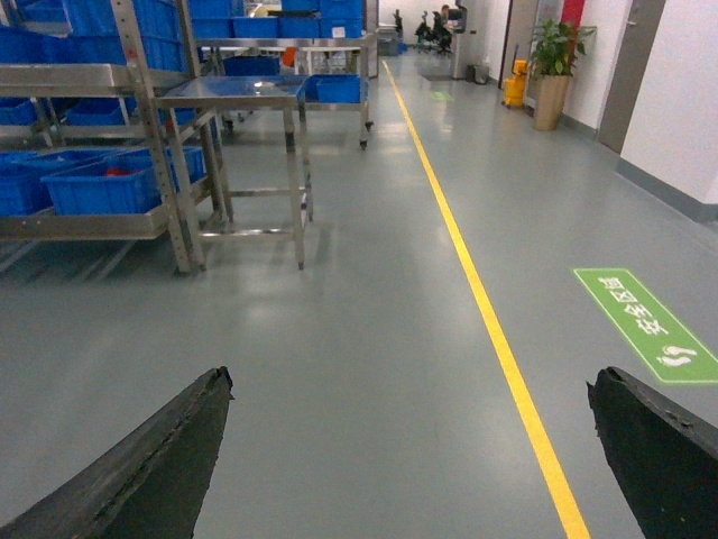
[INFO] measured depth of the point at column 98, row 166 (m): 2.10
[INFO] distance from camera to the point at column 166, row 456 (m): 0.07
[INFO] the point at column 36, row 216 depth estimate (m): 1.80
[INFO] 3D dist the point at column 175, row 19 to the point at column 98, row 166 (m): 0.80
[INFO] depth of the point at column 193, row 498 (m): 0.08
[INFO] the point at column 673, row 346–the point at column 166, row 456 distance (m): 1.99
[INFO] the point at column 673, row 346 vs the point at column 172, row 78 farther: point at column 172, row 78
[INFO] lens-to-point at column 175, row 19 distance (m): 2.15
